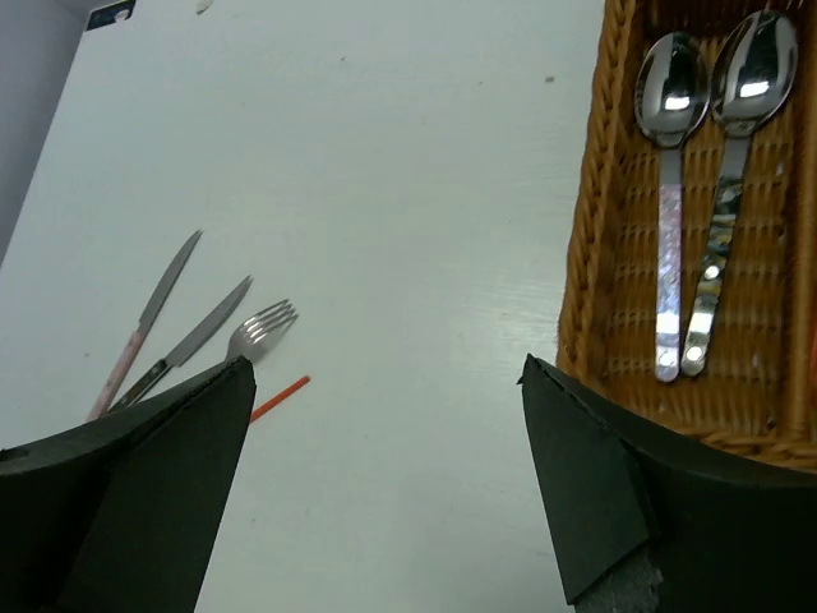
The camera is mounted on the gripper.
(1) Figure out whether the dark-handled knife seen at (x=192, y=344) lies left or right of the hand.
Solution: left
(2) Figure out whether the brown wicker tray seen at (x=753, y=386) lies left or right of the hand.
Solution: right
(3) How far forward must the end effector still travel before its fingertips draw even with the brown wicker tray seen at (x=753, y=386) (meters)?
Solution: 0.057 meters
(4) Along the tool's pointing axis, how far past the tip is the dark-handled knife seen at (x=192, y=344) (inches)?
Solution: 7.4 inches
